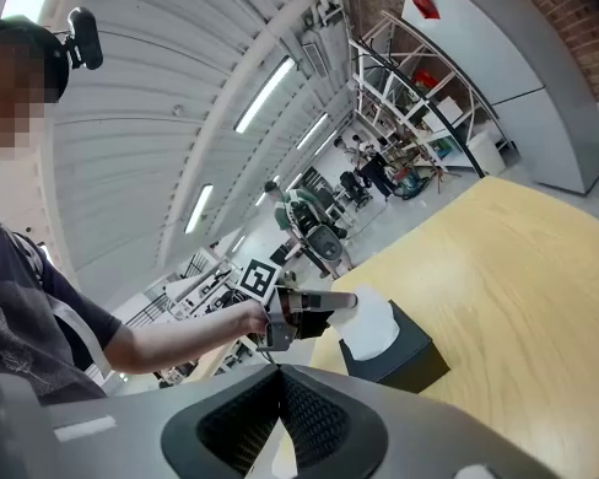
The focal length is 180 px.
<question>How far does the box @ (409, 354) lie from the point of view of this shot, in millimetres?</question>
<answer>173 millimetres</answer>
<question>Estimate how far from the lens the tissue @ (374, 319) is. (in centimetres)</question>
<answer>24.8 centimetres</answer>
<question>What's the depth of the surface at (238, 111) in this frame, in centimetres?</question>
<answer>261.4 centimetres</answer>
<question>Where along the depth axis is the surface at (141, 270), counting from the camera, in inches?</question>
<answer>126.4 inches</answer>
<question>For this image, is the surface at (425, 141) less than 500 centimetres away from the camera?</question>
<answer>Yep</answer>
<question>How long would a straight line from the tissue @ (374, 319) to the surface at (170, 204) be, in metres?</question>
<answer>3.557 metres</answer>
